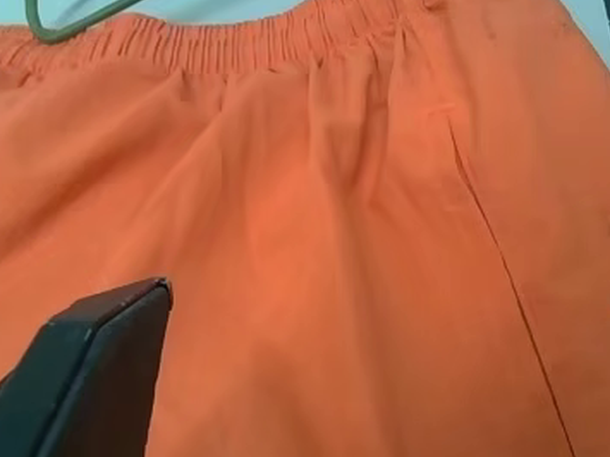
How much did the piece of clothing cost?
The photo can't show its price.
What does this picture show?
An orange garment with a gathered elastic waistband and a side seam fills most of the view, with a dark gripper part at the lower left and a thin green curved object at the top left.
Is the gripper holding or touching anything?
Can't tell; no clear grip is visible.
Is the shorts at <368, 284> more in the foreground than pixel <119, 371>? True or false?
false
